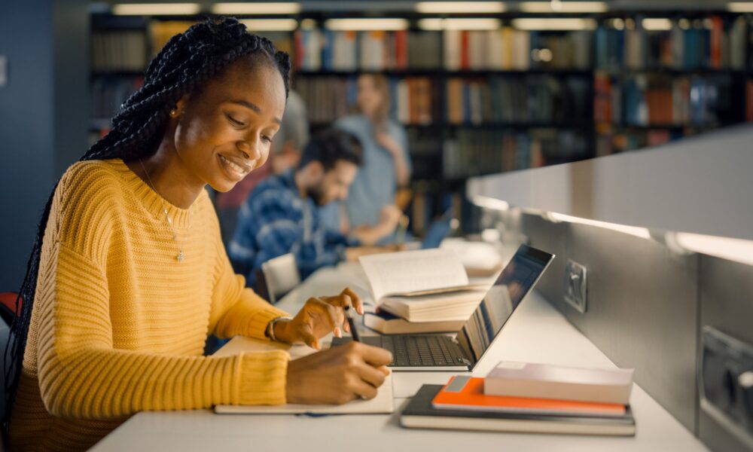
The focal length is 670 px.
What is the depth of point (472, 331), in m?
1.121
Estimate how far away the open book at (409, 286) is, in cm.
156.4
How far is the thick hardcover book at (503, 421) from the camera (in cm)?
75.5
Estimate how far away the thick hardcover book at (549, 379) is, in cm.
79.1
